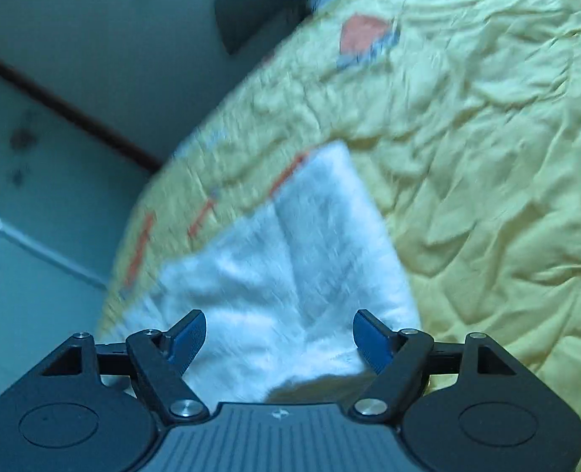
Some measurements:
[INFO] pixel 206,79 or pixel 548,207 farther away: pixel 206,79
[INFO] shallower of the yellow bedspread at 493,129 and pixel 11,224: the yellow bedspread at 493,129
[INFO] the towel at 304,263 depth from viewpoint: 0.233 m
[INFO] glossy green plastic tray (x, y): not in frame
